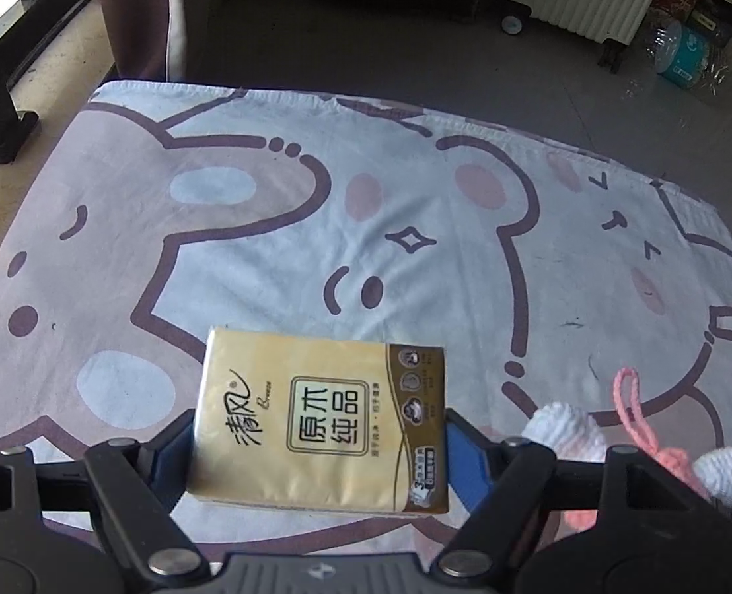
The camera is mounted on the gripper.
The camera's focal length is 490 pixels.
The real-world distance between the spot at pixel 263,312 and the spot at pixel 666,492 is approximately 26.2cm.
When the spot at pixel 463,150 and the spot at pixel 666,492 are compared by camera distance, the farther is the spot at pixel 463,150.
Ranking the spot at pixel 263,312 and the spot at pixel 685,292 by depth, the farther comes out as the spot at pixel 685,292.
